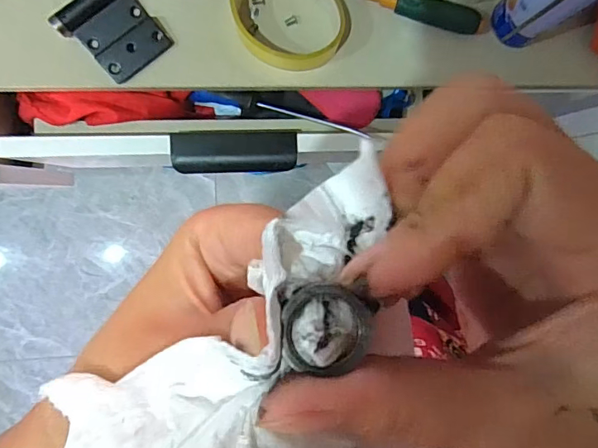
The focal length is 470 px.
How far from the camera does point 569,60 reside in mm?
437

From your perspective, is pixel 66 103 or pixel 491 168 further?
pixel 66 103

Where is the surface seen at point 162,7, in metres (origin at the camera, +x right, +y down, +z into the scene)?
(-0.122, -0.197, 0.432)

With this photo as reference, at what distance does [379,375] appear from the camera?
94 millimetres

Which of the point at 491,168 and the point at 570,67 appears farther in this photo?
the point at 570,67

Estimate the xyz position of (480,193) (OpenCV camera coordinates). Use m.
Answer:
(0.034, -0.006, 0.084)

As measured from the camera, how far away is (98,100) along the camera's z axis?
44.9cm

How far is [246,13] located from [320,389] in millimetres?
412

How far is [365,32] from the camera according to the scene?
43.9 cm

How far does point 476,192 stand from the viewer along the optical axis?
84mm

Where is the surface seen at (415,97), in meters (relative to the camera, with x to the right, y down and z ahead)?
(0.126, -0.135, 0.483)

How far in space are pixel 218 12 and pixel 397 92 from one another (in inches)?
7.72

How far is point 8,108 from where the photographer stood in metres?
0.496

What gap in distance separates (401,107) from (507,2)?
0.466 ft

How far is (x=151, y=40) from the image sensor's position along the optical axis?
42.5cm

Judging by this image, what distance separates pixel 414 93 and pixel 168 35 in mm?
249

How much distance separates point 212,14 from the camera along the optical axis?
1.433ft

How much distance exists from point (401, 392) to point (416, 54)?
41.0 centimetres

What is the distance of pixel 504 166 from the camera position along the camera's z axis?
0.268 feet

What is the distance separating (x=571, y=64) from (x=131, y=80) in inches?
16.71
